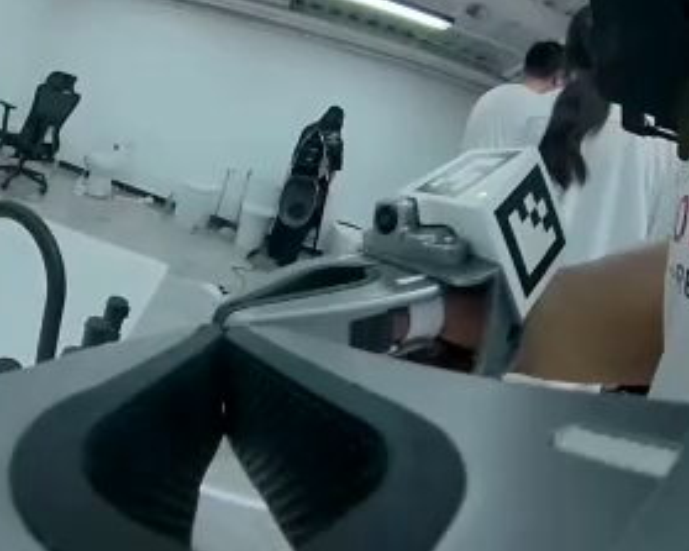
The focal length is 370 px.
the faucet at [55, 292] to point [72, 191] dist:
12.2 ft
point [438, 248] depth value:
0.7 ft
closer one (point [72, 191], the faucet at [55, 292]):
the faucet at [55, 292]
